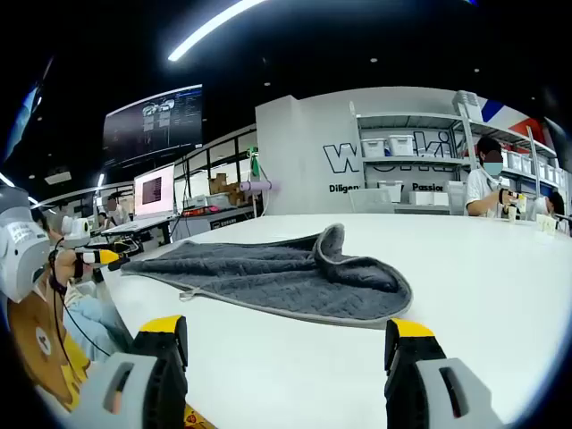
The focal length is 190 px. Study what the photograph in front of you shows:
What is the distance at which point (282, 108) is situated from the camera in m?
2.517

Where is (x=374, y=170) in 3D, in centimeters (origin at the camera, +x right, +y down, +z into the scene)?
(123.4, -83.4, 236.9)

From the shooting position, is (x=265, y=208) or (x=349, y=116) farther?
(x=265, y=208)

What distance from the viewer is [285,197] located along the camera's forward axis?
2882 mm

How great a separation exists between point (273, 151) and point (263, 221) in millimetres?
1992

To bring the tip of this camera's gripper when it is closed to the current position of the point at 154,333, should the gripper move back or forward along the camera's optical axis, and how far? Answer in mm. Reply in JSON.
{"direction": "back", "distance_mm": 59}

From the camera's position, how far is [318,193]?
9.211 ft

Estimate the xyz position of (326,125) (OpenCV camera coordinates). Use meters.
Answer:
(0.591, -1.565, 2.495)

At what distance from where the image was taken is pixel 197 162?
15.015 ft

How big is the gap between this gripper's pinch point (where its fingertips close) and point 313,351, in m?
0.089

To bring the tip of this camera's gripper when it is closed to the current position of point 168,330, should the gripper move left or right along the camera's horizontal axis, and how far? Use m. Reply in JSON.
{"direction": "left", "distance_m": 0.075}

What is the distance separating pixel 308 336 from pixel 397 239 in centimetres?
46.6

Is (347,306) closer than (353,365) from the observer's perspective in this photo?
No

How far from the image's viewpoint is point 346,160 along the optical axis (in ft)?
8.269

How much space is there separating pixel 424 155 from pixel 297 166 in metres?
1.904

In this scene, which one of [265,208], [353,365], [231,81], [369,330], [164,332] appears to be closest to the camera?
[164,332]

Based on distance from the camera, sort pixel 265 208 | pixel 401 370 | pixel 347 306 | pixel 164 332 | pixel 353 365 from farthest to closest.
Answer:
pixel 265 208, pixel 347 306, pixel 353 365, pixel 164 332, pixel 401 370

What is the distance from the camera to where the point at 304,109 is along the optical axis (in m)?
2.554

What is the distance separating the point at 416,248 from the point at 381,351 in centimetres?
39.5

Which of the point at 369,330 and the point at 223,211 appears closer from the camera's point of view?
the point at 369,330

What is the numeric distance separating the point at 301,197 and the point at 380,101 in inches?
76.92

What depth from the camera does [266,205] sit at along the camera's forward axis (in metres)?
3.019

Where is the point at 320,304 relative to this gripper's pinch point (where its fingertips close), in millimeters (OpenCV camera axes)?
(35, 49, 118)

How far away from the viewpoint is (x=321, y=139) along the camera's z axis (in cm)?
258.3

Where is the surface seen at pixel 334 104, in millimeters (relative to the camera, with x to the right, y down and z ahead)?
(720, -1909, 2350)

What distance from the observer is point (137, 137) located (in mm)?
595

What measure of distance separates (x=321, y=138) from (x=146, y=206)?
253.1 centimetres
